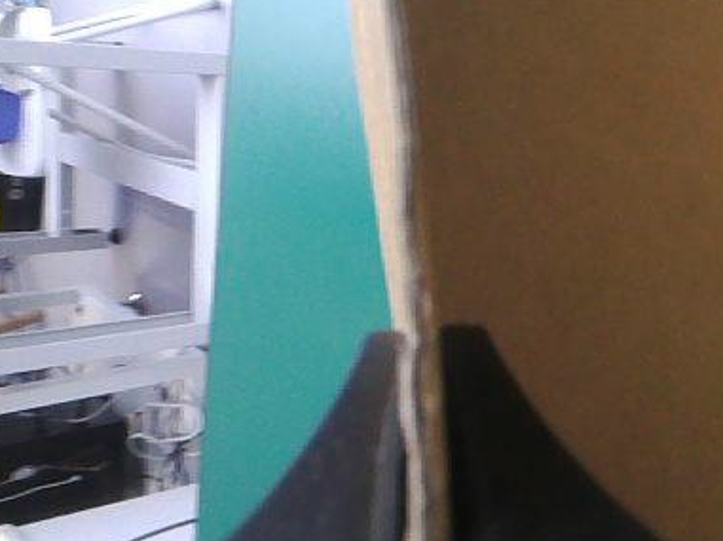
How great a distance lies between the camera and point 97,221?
3.439m

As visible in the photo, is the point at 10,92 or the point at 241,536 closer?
the point at 241,536

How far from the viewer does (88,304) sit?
132.75 inches

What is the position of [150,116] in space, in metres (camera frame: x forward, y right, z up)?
(3.050, -0.680, 0.499)

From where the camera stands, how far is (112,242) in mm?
3324

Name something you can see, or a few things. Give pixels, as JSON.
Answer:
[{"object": "board", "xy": [674, 124]}]

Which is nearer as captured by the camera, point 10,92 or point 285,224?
point 285,224

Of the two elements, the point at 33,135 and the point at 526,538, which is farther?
the point at 33,135

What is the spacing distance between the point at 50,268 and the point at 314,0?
353.1 centimetres

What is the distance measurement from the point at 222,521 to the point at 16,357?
62.98 inches

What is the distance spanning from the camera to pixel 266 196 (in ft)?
1.844

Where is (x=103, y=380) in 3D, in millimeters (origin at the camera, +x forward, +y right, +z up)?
(2574, -672, -281)

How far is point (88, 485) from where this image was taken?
3.070m

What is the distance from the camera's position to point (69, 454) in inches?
119.20

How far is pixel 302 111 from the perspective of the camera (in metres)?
0.524

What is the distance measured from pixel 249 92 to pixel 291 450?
21.3 centimetres

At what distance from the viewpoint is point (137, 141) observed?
312.5 cm
